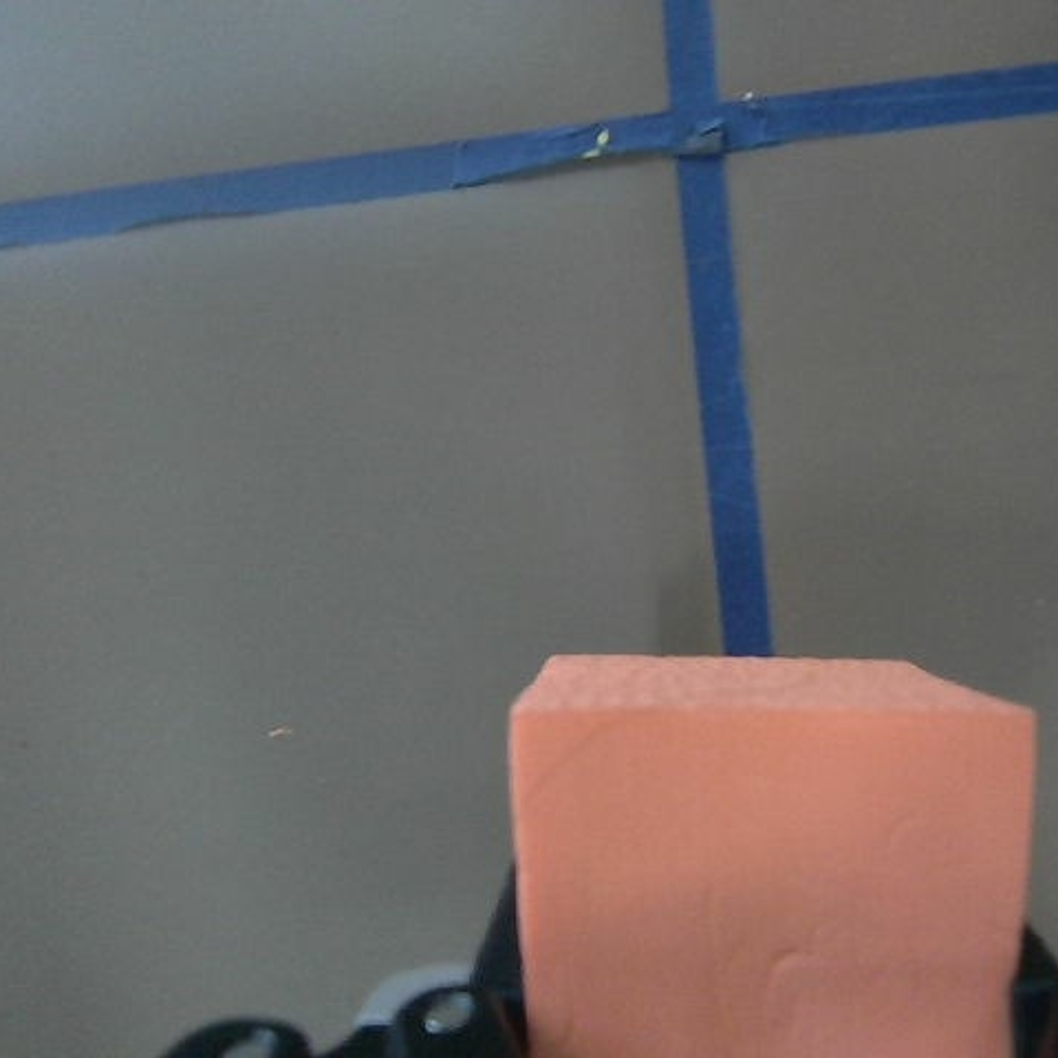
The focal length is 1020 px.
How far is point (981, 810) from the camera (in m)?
0.116
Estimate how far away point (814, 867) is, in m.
0.116
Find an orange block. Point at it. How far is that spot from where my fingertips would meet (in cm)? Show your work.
Where the fingertips would meet: pixel (741, 901), depth ≈ 16.0 cm
Orange block: pixel (772, 849), depth ≈ 11.5 cm
Forward = object depth − fingertip depth = 11.5 − 16.0 = -4.5 cm
Right of the fingertips ≈ 0.0 cm
Down from the fingertips ≈ -2.2 cm
Total distance = √(forward² + right² + down²) = √((-4.5)² + 0.0² + (-2.2)²) = 5.0 cm
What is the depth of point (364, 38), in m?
0.210
